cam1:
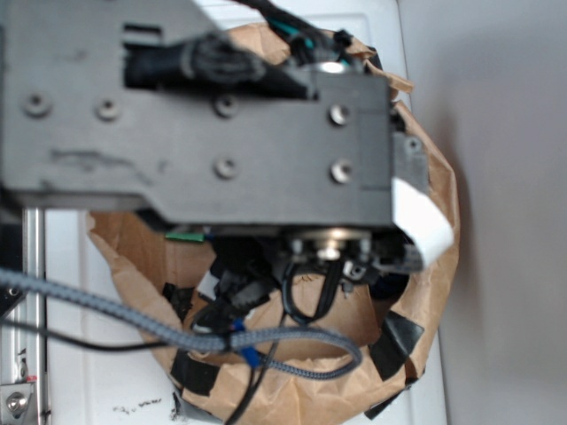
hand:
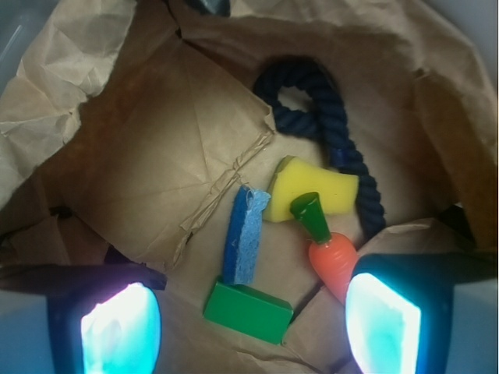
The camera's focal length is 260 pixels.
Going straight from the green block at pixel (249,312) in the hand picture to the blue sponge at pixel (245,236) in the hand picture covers 6.1 cm.
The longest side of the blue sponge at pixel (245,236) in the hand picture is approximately 6.4 cm.
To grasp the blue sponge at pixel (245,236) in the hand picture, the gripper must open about 2.2 cm.
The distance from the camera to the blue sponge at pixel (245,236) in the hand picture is 16.5 cm.
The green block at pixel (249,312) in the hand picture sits 18.2 cm from the camera.
